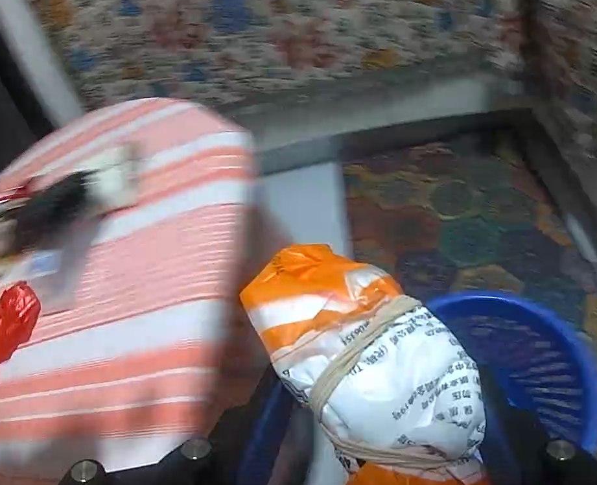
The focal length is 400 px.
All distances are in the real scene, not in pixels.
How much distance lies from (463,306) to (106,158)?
409 mm

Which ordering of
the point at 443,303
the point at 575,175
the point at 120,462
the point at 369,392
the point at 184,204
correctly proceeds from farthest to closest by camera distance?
the point at 575,175
the point at 443,303
the point at 184,204
the point at 120,462
the point at 369,392

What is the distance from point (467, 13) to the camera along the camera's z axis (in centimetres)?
65.8

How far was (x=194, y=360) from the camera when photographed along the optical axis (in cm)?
21.7

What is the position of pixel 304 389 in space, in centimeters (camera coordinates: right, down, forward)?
(0.1, 3.6, 9.5)

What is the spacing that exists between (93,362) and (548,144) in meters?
0.930

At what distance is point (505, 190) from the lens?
0.814 m

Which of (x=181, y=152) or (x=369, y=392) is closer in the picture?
(x=369, y=392)

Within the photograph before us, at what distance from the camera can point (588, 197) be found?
23.93 inches

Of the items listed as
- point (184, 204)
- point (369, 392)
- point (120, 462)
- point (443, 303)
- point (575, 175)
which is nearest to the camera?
point (369, 392)

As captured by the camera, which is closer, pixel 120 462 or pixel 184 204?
pixel 120 462

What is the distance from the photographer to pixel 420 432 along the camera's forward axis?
0.272 feet

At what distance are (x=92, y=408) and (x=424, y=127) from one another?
0.914 meters

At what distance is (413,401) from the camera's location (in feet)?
0.281

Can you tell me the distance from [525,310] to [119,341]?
15.84 inches

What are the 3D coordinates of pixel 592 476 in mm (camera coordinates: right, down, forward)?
(53, 45, 50)

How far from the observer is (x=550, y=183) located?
77.0 cm

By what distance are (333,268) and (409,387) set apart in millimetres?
38

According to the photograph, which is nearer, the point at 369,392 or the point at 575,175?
the point at 369,392

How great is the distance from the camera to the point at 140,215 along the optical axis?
316mm

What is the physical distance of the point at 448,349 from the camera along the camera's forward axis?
0.307 feet

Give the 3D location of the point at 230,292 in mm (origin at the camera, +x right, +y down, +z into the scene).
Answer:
(-44, 31, 253)

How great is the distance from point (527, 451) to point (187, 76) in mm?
879
